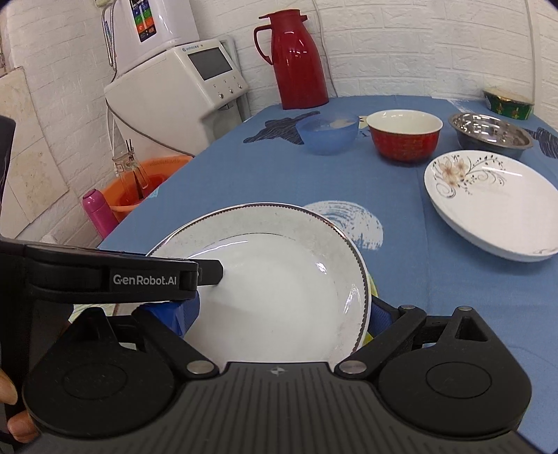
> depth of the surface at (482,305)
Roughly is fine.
6 in.
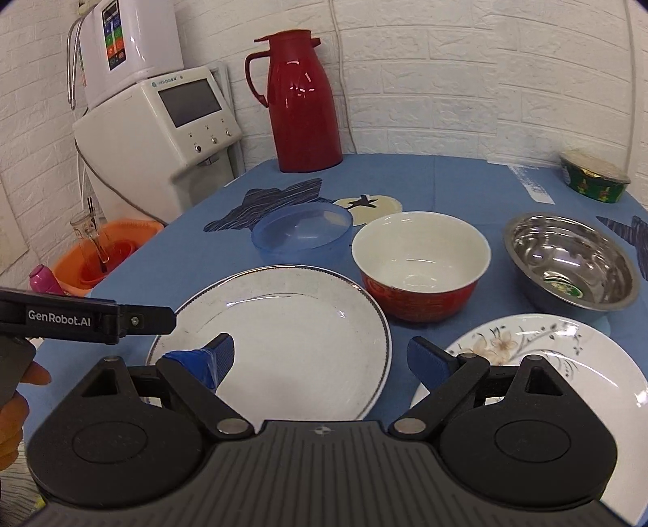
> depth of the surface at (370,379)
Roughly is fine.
7 in.
